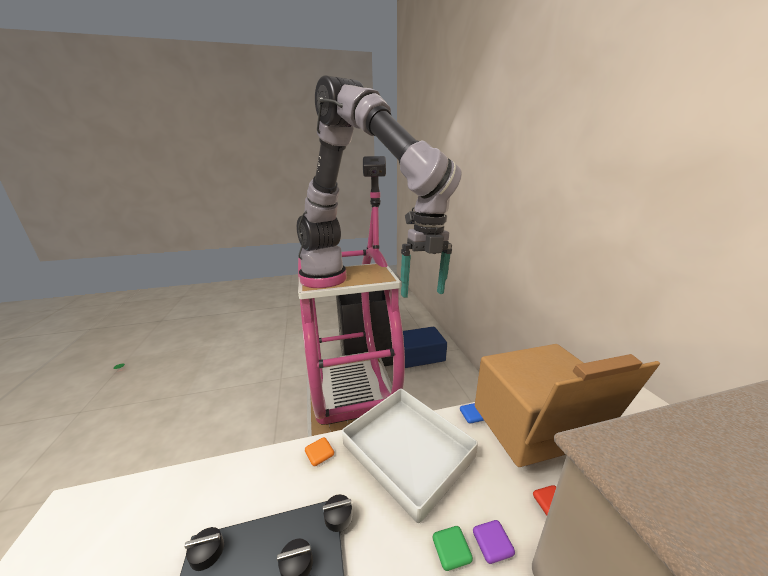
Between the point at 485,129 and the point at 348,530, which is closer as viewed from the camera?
the point at 348,530

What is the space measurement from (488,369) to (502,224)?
124.8cm

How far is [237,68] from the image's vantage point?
14.823ft

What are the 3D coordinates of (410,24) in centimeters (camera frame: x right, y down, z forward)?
(23.9, -238.0, 269.1)

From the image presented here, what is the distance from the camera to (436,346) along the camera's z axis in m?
2.199

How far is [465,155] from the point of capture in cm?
202.3

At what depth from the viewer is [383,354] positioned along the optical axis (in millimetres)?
1179

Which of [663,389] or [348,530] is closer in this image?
[348,530]

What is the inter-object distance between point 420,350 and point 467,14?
217.4cm

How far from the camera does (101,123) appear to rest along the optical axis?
4.382 meters

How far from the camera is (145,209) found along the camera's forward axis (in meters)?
4.917

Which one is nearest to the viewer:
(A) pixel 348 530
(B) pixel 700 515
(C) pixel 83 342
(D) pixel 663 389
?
(B) pixel 700 515

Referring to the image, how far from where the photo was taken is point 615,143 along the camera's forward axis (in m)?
1.047

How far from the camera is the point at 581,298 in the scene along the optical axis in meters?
1.252

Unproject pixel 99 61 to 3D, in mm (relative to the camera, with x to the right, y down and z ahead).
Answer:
(-3946, -3142, 4132)

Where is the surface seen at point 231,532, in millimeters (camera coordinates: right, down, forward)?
(-296, 475, 579)

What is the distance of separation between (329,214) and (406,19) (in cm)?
288.4

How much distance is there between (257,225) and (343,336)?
4331mm

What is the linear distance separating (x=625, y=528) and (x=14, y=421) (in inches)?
116.88

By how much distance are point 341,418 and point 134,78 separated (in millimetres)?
5704

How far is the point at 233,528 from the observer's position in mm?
585

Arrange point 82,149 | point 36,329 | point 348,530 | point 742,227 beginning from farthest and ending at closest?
point 82,149 > point 36,329 > point 742,227 > point 348,530

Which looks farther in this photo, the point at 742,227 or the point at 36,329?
the point at 36,329
